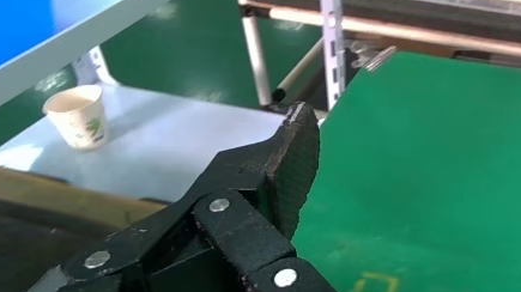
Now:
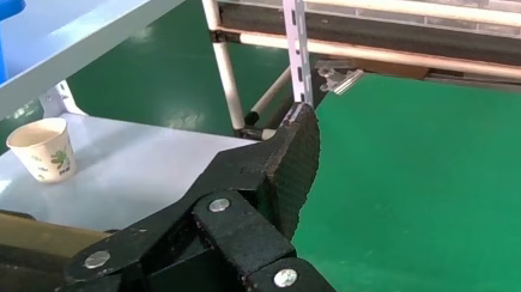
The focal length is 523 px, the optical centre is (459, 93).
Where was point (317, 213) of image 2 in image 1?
[352, 188]
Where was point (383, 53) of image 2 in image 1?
[414, 31]
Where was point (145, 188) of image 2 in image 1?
[174, 159]
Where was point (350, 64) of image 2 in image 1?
[376, 43]
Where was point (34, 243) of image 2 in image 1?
[70, 207]
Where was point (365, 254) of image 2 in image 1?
[401, 230]
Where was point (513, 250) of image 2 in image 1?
out of view
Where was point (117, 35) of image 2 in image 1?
out of view
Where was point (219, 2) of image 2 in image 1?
out of view
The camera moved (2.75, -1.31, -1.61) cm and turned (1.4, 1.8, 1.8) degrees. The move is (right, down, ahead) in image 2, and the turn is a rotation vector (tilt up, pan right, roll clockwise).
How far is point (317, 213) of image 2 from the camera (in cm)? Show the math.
In image 1: (352, 188)
Lens distortion: small
Without the rotation = (352, 188) rotated by (-1.4, -1.8, -1.8) degrees = (337, 206)
Shift in x = 337 - 317 = 20 px
Pixels from centre = 337 - 459 = -122 px
Depth = (focal length * move right - pixels from centre * move ahead) / shift = (523 * 2.75 - (-122) * (-1.61)) / 20 = (1438.25 - 196.42) / 20 = 1241.83 / 20 = 62.1 cm
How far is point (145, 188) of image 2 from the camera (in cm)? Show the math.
In image 1: (174, 159)
Lens distortion: small
Without the rotation = (174, 159) rotated by (-1.4, -1.8, -1.8) degrees = (154, 183)
Shift in x = 154 - 145 = 9 px, too small to triangulate
Depth ~ 80.7 cm
